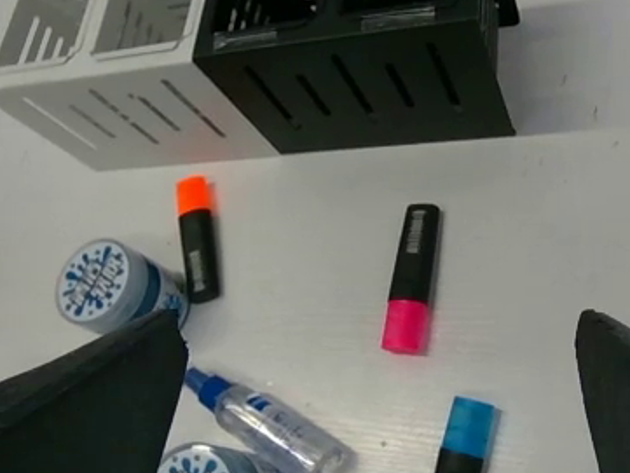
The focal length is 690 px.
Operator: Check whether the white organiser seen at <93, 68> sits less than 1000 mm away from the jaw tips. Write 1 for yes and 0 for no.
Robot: 1
